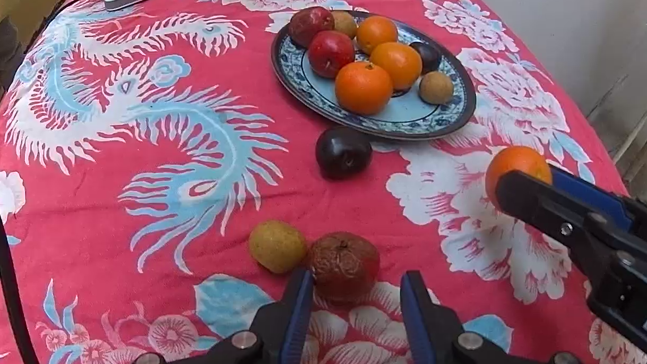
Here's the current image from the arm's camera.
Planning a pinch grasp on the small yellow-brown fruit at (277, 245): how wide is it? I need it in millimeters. ~24 millimeters.
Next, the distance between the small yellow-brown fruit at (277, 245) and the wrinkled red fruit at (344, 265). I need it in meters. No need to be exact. ~0.03 meters.
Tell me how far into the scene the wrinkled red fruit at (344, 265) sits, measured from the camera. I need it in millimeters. ~122 millimeters.
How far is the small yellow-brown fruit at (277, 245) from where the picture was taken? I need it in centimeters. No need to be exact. ~12 centimeters.
